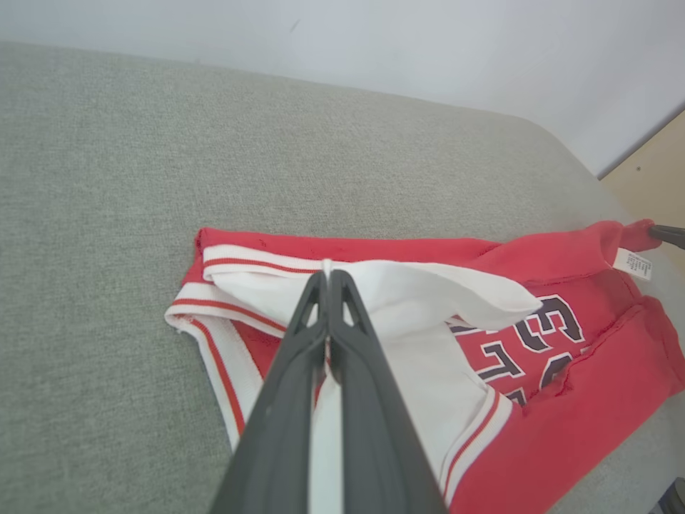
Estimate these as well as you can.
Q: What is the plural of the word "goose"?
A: Geese
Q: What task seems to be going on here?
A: Folding or spreading out clothing
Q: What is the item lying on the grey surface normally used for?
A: It is normally worn on the body as clothing.
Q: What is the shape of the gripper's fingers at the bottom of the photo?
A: Long and tapering to a tip
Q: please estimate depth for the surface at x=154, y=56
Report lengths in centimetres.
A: roughly 43.2cm
